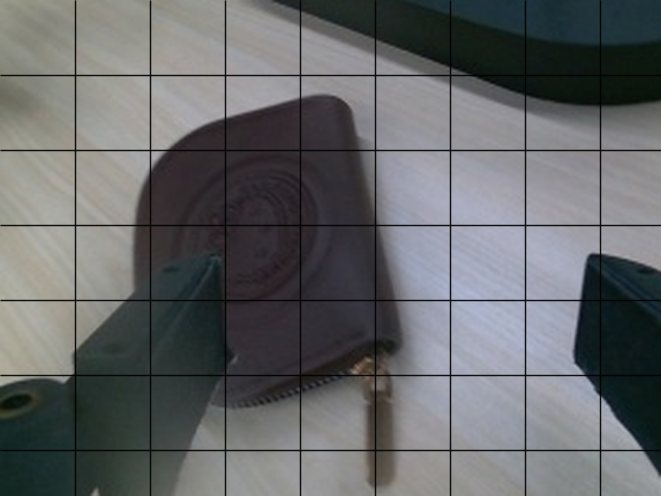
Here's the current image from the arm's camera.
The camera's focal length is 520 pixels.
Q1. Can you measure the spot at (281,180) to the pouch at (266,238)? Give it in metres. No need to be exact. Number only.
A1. 0.02

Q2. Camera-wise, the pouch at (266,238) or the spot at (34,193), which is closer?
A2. pouch at (266,238)

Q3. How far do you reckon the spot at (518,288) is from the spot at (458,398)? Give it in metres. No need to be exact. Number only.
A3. 0.04

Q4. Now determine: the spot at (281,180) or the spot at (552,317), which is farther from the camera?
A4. spot at (281,180)

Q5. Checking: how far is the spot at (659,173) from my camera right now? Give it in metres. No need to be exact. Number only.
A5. 0.16

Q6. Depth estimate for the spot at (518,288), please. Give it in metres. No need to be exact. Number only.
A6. 0.16

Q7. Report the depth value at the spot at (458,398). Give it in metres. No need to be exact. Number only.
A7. 0.16

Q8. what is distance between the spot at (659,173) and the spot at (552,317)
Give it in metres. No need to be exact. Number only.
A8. 0.06

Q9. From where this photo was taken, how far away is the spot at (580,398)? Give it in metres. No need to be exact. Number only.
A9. 0.14

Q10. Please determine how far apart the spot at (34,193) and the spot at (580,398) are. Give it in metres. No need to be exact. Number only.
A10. 0.26

